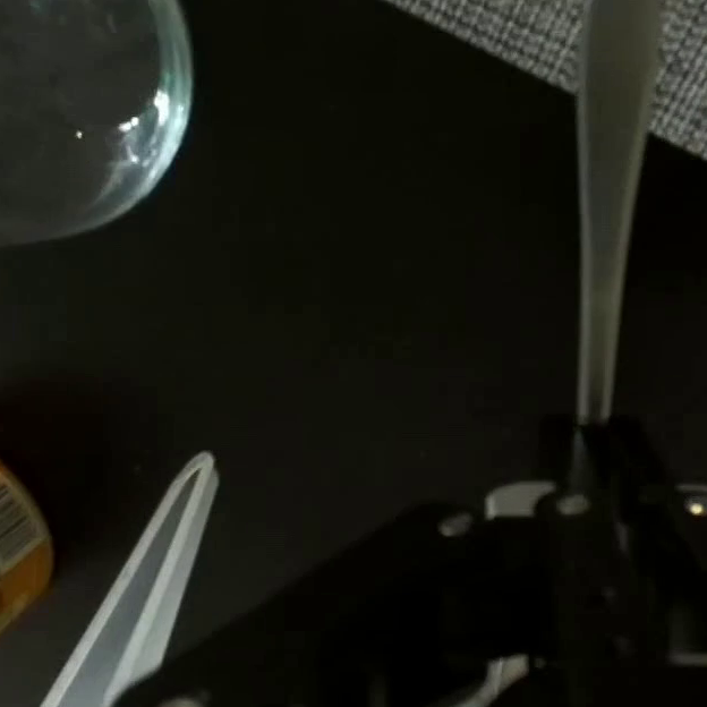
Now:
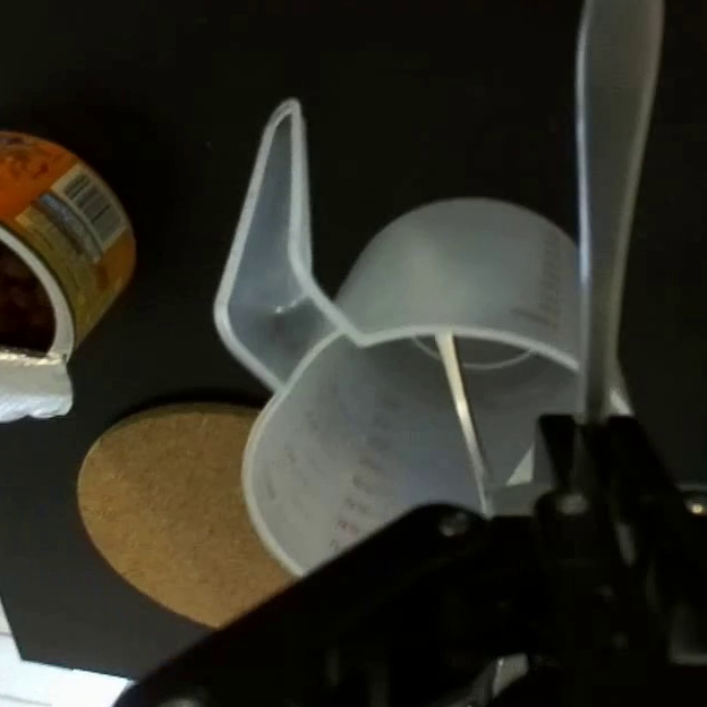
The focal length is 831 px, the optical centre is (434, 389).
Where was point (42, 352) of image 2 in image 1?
out of view
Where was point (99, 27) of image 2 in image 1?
[34, 347]
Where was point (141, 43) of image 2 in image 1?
[74, 366]
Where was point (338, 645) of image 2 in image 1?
on the gripper
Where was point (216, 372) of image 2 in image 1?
hidden
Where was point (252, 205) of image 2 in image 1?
[115, 595]
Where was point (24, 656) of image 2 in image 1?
out of view
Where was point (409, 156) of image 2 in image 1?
[347, 509]
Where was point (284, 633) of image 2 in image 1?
on the gripper
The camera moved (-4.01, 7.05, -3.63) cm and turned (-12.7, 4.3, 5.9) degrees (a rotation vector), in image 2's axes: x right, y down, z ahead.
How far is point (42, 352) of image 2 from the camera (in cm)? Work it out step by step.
In image 1: out of view, so can't triangulate
Estimated depth ≈ 32.8 cm
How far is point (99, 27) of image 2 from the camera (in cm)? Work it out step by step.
In image 1: (34, 347)
Lens distortion: small
Without the rotation = (34, 347) rotated by (12.7, -4.3, -5.9) degrees = (-73, 200)
Shift in y = 200 - 27 = 173 px
Pixels from centre = 200 - 389 = -189 px
Depth = (focal length · move down - pixels from centre · move ahead) / shift = (831 · 7.05 - (-189) · (-3.63)) / 173 = (5858.55 - 686.07) / 173 = 5172.48 / 173 = 29.9 cm
